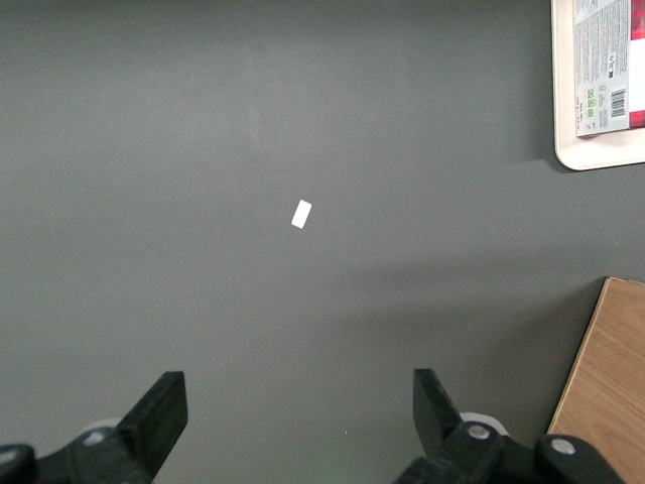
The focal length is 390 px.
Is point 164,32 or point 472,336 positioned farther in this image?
point 472,336

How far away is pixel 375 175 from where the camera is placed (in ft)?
1.787

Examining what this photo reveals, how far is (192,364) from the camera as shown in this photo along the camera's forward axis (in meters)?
0.608

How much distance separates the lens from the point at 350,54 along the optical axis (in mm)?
516

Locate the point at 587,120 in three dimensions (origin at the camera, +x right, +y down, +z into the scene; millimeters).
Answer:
(337, -163, 500)

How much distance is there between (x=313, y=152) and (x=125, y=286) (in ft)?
1.138

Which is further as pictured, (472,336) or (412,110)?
(472,336)

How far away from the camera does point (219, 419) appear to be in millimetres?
625

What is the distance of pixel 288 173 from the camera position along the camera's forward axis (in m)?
0.548

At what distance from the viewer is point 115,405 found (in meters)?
0.627

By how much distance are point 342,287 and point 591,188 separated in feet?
1.226

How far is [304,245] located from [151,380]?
0.329m

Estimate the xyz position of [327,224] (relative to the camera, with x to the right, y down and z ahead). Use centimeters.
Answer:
(0.2, -3.3, 56.0)

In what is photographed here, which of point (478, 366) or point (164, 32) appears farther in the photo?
point (478, 366)

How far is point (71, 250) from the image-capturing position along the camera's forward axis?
1.901 feet

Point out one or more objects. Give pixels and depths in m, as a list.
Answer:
- box (605,66): 0.456 m

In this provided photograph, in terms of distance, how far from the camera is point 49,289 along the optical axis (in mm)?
592

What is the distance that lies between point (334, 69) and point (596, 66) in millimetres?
321
